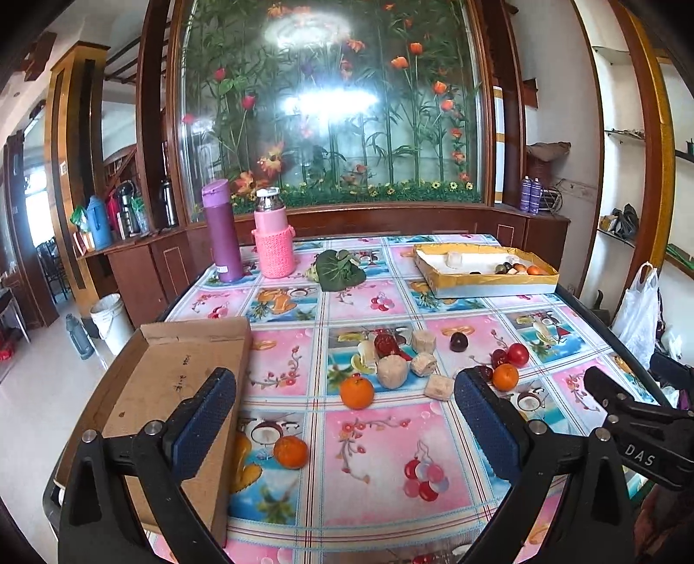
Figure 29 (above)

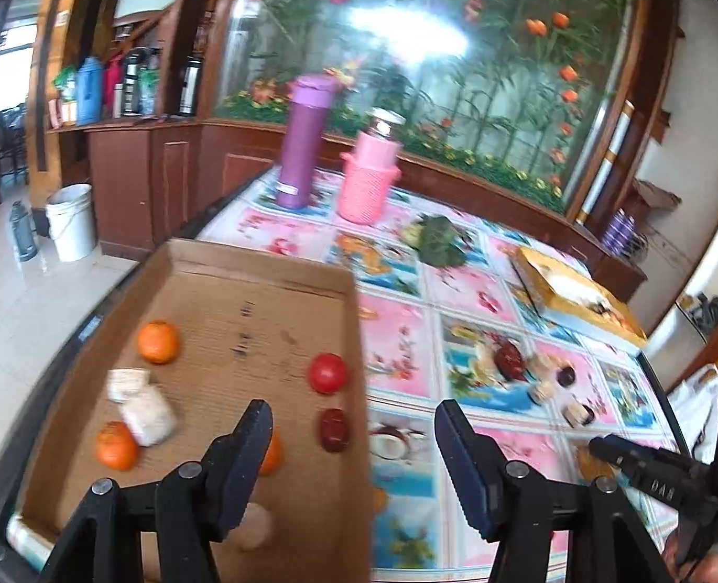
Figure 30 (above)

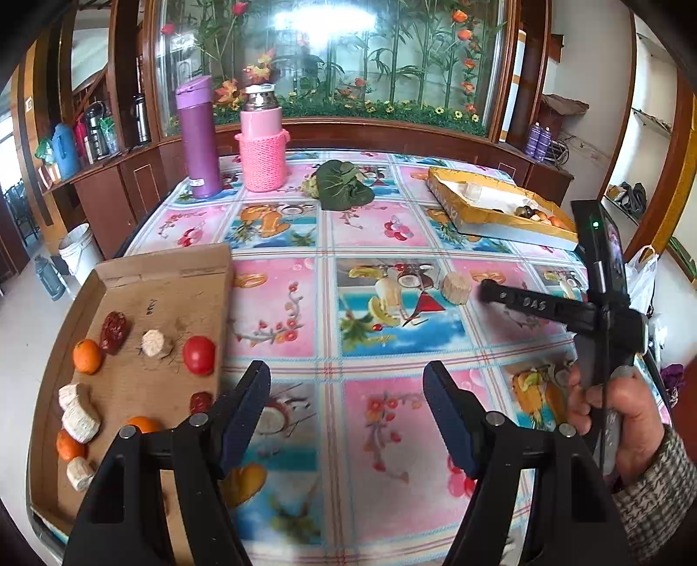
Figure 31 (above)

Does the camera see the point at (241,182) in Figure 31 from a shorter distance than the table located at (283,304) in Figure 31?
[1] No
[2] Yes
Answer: 1
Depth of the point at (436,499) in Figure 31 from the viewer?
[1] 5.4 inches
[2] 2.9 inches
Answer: 1
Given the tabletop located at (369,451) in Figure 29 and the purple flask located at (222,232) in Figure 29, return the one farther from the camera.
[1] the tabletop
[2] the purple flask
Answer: 2
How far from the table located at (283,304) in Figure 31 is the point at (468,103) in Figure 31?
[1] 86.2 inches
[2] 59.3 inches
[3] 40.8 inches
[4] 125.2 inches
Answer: 2
